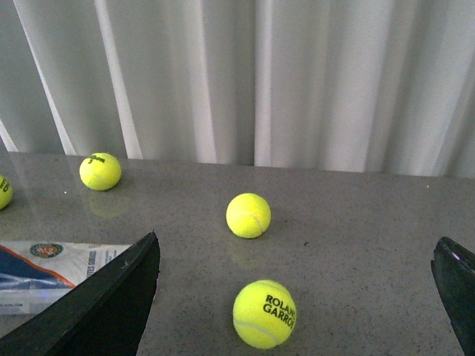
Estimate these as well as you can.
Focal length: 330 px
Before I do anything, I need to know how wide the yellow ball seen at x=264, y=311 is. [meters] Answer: Approx. 0.067 meters.
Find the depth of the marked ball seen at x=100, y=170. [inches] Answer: Approx. 22.7 inches.
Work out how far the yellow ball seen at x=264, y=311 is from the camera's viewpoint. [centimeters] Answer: Approx. 32.8 centimeters.
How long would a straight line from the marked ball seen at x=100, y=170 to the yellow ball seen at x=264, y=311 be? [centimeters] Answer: Approx. 40.7 centimeters.
